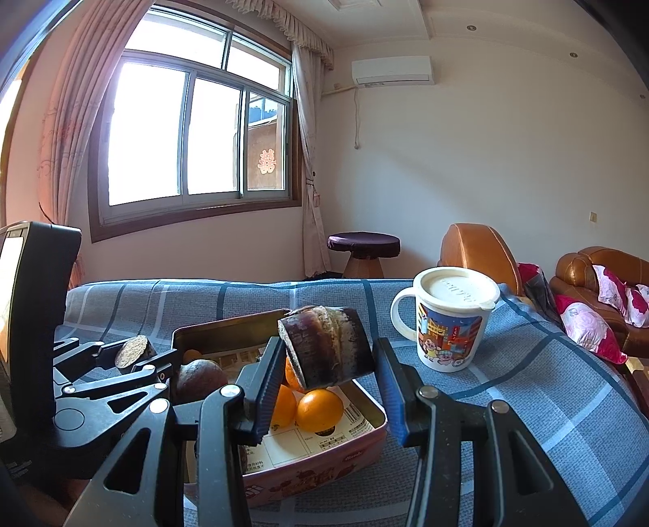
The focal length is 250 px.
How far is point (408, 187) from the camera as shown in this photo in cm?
215.0

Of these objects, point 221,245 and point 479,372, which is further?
point 221,245

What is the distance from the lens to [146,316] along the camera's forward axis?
308 millimetres

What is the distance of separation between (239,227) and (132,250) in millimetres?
811

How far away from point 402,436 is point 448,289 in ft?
0.721

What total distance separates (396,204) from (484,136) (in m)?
1.145

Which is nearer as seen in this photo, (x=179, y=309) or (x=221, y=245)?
(x=179, y=309)

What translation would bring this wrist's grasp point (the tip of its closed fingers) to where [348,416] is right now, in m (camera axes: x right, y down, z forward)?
(0.018, 0.084, 0.066)

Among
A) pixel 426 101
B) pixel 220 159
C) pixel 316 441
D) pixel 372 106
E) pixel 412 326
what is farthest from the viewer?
pixel 372 106

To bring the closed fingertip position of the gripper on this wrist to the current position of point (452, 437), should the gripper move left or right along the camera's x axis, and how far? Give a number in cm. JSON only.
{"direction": "right", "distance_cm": 3.4}

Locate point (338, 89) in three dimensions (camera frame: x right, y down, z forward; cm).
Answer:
(12.3, -197.9, 204.9)

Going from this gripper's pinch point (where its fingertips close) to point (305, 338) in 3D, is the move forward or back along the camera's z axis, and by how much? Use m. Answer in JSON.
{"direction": "back", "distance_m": 0.027}

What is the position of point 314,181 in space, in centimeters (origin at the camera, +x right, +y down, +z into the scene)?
(-12.6, -95.7, 230.5)

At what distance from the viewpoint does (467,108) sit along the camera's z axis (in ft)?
5.348

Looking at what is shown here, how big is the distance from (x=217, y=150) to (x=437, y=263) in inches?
83.18

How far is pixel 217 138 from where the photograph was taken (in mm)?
1424

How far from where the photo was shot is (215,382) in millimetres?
183

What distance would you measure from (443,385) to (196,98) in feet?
6.195

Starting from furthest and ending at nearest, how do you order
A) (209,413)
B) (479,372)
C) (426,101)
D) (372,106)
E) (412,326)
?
(372,106), (426,101), (412,326), (479,372), (209,413)

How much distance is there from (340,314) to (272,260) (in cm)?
200.5

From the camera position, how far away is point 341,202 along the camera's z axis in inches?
96.42

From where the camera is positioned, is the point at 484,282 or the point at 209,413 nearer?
the point at 209,413

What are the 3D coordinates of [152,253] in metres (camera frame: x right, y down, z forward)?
(-0.935, -0.140, 1.094)

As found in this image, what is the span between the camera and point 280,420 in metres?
0.175

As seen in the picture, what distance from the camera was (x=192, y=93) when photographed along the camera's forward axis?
1074 mm

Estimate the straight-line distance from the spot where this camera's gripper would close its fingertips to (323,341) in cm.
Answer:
2.9

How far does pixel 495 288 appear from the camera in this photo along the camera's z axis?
8.82 inches
